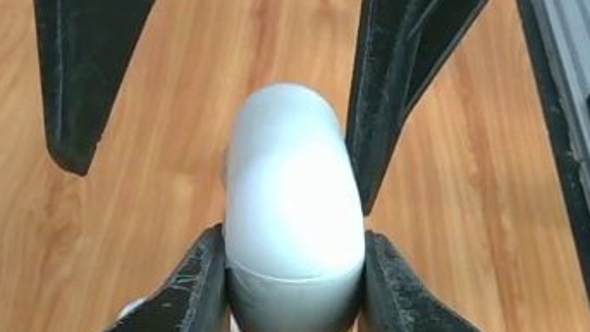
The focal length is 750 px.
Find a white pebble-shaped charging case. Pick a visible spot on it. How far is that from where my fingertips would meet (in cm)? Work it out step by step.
Where the fingertips would meet: at (298, 244), depth ~ 14.9 cm
White pebble-shaped charging case: at (295, 193), depth ~ 12.5 cm
Ahead = object depth - fingertip depth = 12.5 - 14.9 = -2.4 cm
Right of the fingertips ~ 0.0 cm
Down from the fingertips ~ -1.1 cm
Straight-line distance = sqrt(ahead**2 + right**2 + down**2) = sqrt((-2.4)**2 + 0.0**2 + (-1.1)**2) = 2.6 cm
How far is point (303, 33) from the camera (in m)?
0.65
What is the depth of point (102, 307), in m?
0.44
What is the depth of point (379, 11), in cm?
15.0
